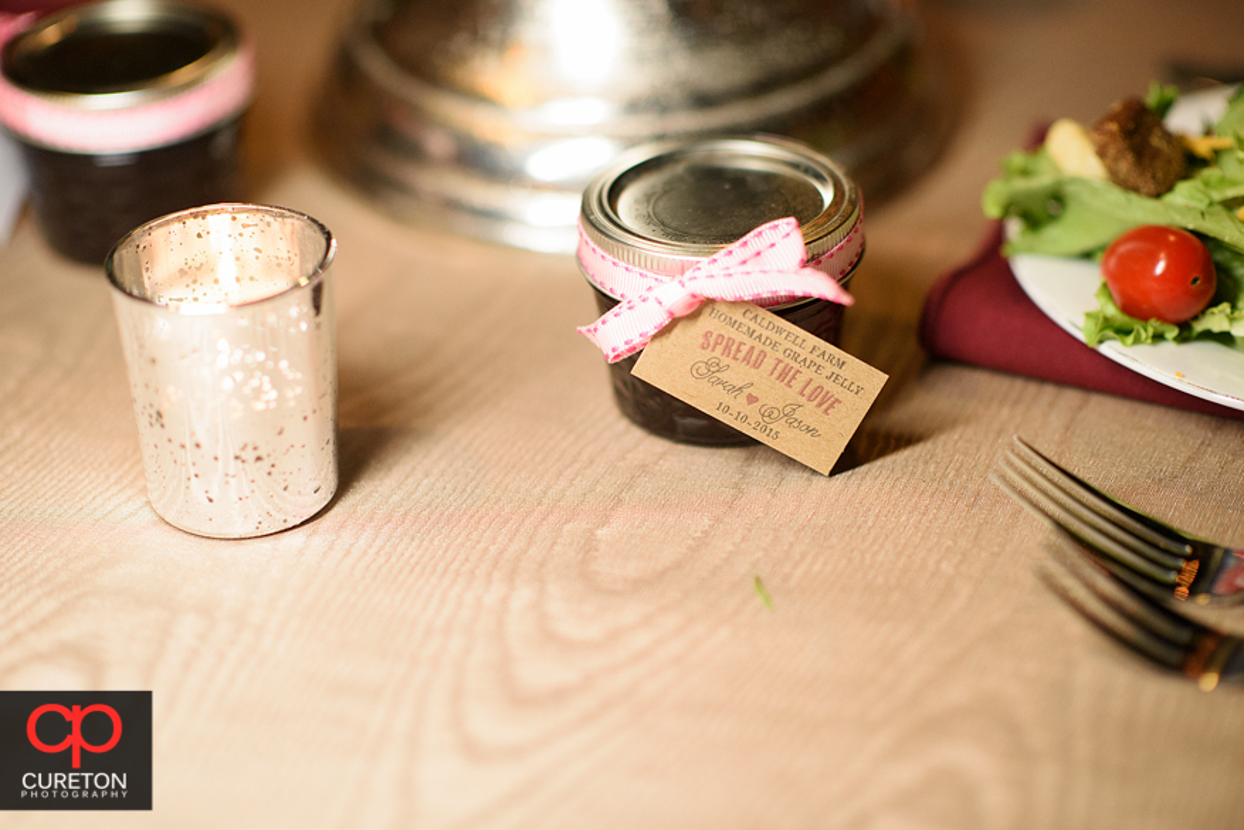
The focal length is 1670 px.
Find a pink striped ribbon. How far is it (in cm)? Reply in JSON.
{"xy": [712, 280], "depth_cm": 36.5}
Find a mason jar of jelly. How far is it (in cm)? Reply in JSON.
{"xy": [704, 222], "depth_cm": 38.8}
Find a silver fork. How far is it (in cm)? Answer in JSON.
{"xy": [1152, 629], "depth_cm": 34.7}
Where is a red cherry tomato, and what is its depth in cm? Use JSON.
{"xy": [1159, 273], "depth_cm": 39.3}
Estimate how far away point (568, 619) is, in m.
0.356
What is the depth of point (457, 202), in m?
0.507
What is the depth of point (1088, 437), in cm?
40.8
